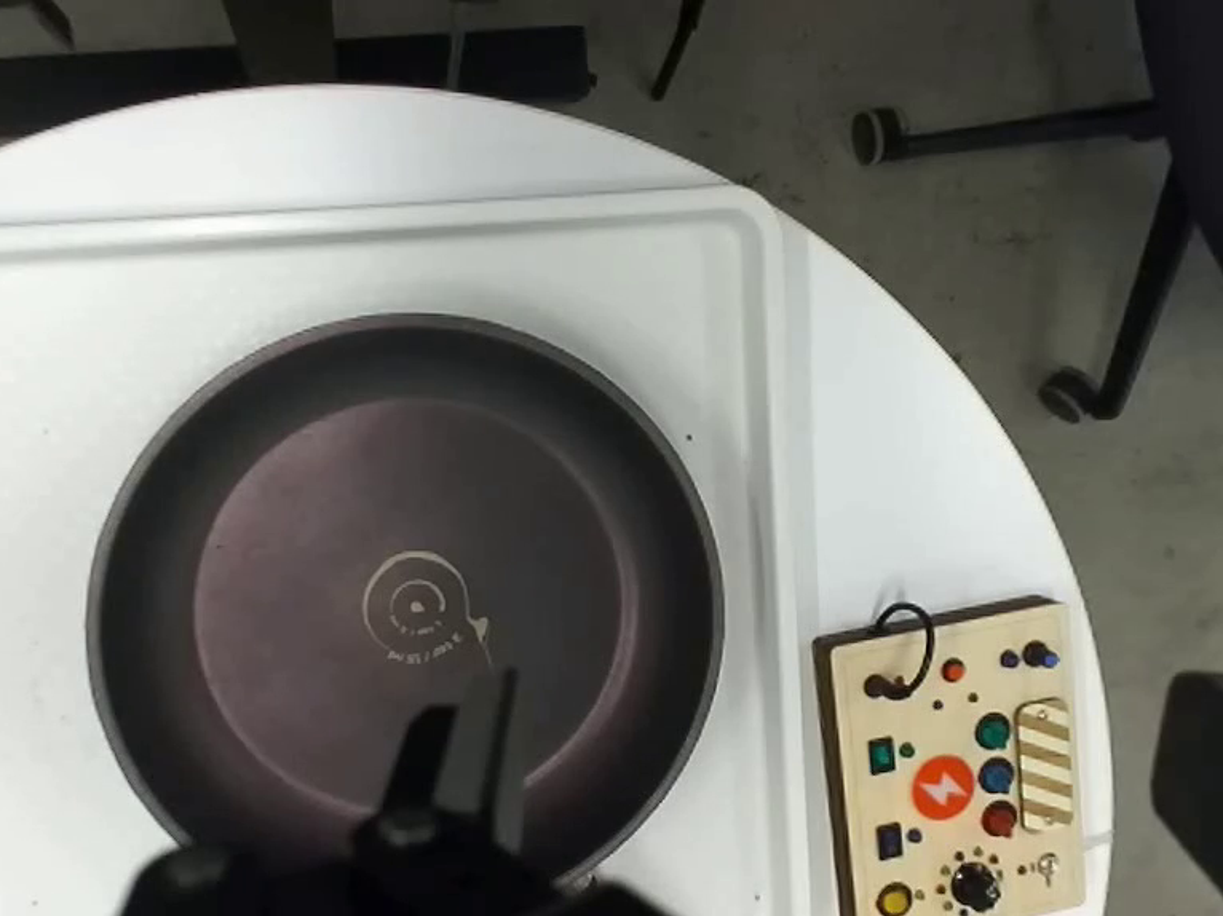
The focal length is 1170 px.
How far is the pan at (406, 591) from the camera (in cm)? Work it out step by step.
True size ≈ 30.4 cm
Edge pixels: (91, 587), (720, 601)
Size in the image = √((720 - 91)² + (601 - 587)²) = 629 px
Depth = focal length × true size / size in the image = 1170 × 30.4 / 629 = 56.5 cm
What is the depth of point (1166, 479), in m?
1.366
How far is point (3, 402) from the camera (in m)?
0.571
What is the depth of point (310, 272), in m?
0.587
